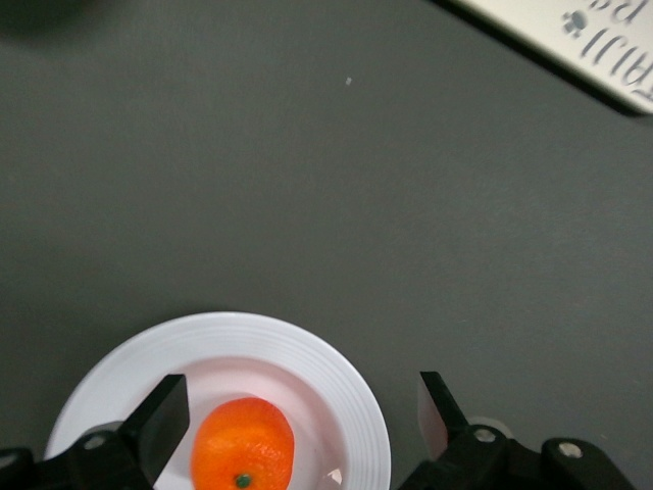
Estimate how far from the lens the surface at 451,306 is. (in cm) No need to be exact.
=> 30
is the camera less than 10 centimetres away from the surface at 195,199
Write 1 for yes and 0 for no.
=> 0
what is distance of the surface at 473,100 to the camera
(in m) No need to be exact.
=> 0.30
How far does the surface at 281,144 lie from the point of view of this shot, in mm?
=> 282
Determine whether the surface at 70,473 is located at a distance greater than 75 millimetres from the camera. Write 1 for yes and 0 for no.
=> 1
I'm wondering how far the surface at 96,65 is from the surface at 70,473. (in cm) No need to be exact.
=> 26
